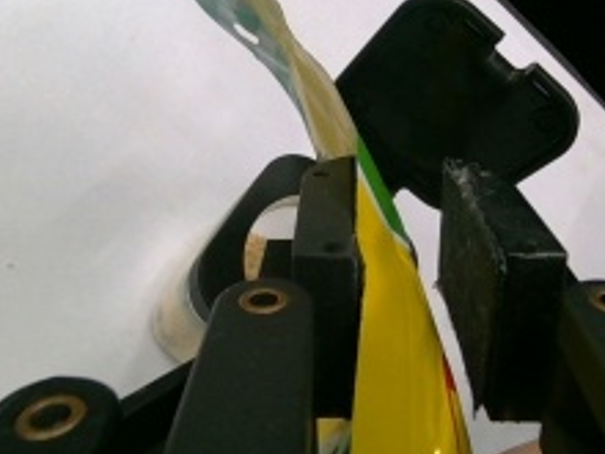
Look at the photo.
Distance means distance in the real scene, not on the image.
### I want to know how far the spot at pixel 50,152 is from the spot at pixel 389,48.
About 16.4 cm.

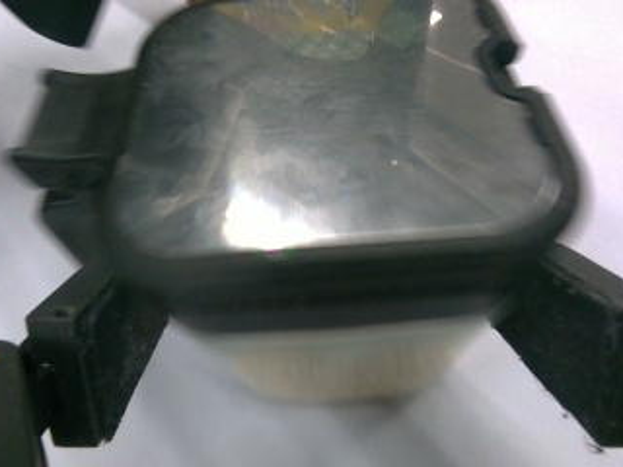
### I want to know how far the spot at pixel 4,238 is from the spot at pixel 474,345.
About 18.8 cm.

